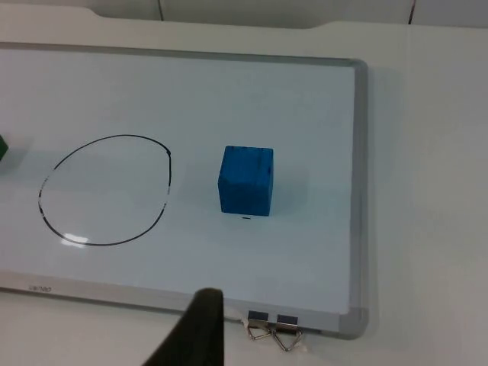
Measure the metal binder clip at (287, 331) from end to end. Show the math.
Actual size ≈ 2.8 cm
Endpoints: (282, 349), (292, 317)
Size in the image = √((292 − 282)² + (349 − 317)²) = 34 px
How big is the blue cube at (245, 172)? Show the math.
Actual size ≈ 6.7 cm
Endpoints: (243, 214), (247, 147)
Size in the image = √((247 − 243)² + (214 − 147)²) = 67 px
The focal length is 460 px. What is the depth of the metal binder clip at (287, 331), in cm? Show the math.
Distance from the camera = focal length × actual size / size in the image = 460 × 2.8 / 34 = 37.9 cm
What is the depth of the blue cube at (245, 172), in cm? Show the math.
Distance from the camera = focal length × actual size / size in the image = 460 × 6.7 / 67 = 46.0 cm
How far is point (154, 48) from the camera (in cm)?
68.4
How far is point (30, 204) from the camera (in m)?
0.500
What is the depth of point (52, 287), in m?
0.434
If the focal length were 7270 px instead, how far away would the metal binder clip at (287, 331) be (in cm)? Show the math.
Distance from the camera = focal length × actual size / size in the image = 7270 × 2.8 / 34 = 598.7 cm
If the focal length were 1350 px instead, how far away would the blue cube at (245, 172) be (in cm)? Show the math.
Distance from the camera = focal length × actual size / size in the image = 1350 × 6.7 / 67 = 135.0 cm
